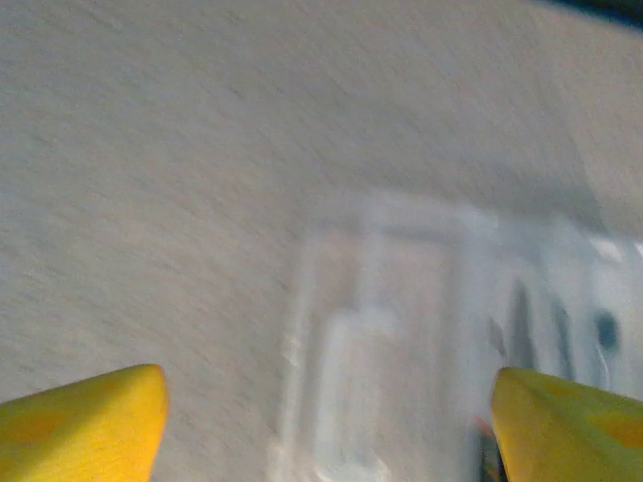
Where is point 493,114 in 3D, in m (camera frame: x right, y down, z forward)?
(0.157, -0.116, 0.365)

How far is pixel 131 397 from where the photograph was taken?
0.257 feet

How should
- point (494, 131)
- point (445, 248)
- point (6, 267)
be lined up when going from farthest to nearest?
1. point (494, 131)
2. point (445, 248)
3. point (6, 267)

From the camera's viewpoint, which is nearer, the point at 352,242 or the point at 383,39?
the point at 352,242

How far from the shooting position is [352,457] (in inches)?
11.41

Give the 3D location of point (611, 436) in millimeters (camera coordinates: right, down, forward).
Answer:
(48, 33, 66)

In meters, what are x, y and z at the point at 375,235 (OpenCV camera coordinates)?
(0.043, -0.005, 0.323)

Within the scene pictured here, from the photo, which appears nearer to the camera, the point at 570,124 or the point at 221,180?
the point at 221,180

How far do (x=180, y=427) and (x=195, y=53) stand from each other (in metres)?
0.282

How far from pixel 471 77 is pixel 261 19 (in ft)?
0.639

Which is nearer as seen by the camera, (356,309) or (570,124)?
(356,309)

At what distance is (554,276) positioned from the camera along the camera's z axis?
349mm

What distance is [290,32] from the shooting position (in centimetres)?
33.7

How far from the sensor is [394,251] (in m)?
0.324

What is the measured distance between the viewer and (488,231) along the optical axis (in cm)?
34.4

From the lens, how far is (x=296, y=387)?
293 millimetres

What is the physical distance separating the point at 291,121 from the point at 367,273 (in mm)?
137

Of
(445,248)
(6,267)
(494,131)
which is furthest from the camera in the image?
(494,131)

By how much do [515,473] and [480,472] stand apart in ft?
0.908

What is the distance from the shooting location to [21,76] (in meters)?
0.288

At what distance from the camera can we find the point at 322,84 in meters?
0.335

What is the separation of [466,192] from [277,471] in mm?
266

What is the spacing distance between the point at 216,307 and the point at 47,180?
149 millimetres
